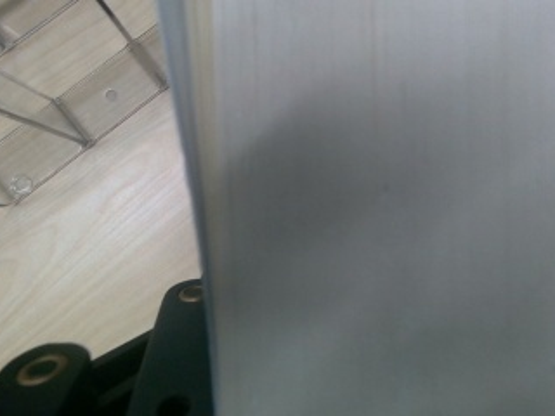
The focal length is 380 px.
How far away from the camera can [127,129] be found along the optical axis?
12.30 inches

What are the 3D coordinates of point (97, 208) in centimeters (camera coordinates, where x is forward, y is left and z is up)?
(31.2, 14.7, -0.1)

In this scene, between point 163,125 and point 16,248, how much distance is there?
0.155 m

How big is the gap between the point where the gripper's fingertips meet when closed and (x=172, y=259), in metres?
0.228

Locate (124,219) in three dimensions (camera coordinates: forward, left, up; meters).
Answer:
(0.313, 0.126, -0.009)

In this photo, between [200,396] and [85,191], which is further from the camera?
[85,191]

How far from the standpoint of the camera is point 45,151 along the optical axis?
309mm

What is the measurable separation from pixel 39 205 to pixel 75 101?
0.090m

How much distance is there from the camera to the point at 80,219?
31.1cm

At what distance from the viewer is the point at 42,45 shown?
0.308 meters

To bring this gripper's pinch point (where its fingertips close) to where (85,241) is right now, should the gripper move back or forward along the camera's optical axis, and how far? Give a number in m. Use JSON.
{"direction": "forward", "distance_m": 0.198}

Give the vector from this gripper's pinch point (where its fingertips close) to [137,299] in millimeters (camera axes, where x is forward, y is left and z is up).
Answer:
(200, 128, -68)

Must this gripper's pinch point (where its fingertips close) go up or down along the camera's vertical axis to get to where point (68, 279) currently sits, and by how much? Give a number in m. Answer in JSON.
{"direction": "down", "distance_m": 0.051}

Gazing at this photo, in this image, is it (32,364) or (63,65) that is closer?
(32,364)

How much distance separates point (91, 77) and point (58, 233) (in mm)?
130

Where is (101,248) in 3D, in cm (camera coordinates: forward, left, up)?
(31.2, 14.4, -3.3)

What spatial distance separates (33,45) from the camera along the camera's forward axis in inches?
12.11

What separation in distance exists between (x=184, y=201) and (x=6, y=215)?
142 mm

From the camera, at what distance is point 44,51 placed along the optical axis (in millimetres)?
308

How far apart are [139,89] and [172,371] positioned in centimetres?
29.6

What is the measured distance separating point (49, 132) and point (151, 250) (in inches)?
4.96

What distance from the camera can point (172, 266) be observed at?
12.41 inches

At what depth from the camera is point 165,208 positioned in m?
0.315

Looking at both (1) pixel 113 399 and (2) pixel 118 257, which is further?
(2) pixel 118 257

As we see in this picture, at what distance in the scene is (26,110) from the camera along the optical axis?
307 millimetres
